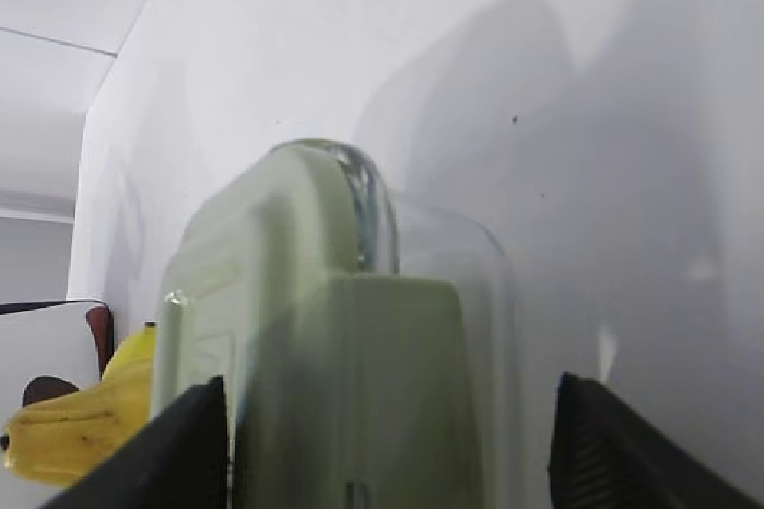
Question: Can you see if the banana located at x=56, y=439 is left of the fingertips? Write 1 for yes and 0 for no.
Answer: 1

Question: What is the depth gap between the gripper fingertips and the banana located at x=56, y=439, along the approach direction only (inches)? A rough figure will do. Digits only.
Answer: 5

